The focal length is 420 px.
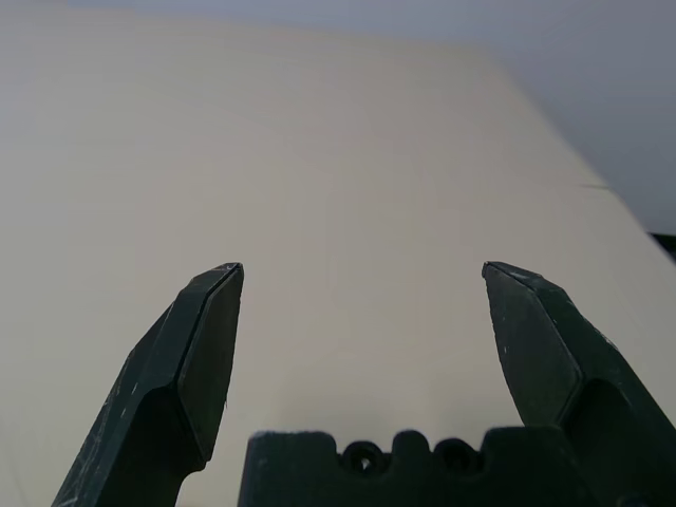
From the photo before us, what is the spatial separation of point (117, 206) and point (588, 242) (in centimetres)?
36.4

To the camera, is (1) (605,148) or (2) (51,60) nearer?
(2) (51,60)

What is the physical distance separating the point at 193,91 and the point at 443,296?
1.225 feet

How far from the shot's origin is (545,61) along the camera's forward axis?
0.664 m

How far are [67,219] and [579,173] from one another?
0.453 meters

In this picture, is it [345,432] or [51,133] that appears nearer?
[345,432]

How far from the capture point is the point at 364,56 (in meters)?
0.608

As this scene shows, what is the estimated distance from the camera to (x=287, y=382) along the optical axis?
0.211 m

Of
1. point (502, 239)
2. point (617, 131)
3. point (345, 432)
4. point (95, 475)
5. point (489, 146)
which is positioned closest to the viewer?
point (95, 475)

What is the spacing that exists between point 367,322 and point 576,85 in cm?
67.8

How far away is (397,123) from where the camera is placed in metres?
0.468

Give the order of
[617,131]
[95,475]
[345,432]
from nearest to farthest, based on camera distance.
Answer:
[95,475]
[345,432]
[617,131]

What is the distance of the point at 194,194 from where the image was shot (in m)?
0.337

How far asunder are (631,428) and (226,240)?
265mm

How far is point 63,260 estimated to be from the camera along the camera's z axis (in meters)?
0.274

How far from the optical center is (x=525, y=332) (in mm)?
95

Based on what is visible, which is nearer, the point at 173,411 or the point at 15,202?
the point at 173,411

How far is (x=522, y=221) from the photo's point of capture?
33.5 centimetres

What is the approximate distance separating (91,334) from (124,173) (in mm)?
170

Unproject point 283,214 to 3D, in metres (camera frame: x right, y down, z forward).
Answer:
(-0.038, -0.030, 0.325)

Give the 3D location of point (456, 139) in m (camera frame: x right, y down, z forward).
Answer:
(0.135, -0.123, 0.448)

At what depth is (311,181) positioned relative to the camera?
0.366 meters

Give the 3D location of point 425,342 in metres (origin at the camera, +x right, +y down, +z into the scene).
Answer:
(0.052, 0.050, 0.234)
